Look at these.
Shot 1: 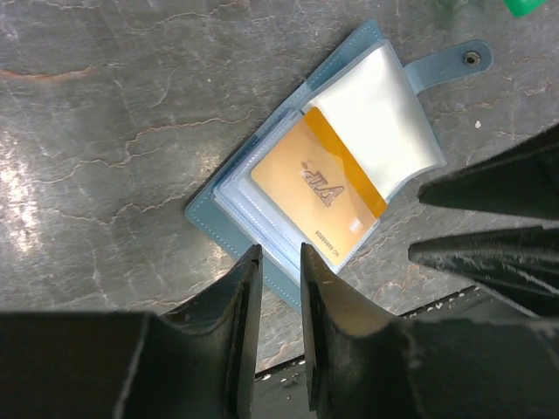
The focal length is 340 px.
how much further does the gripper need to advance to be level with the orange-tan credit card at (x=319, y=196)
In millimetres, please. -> 55 millimetres
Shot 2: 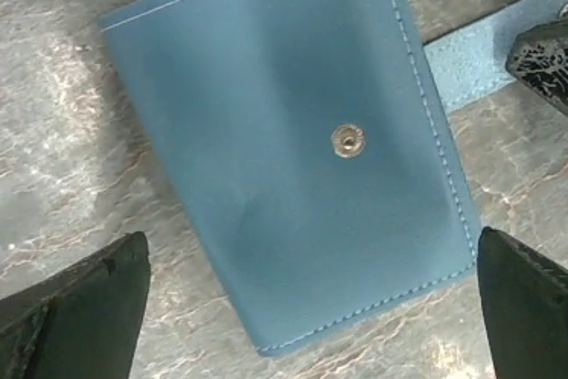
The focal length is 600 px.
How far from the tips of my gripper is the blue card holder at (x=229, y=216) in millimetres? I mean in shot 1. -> 52 millimetres
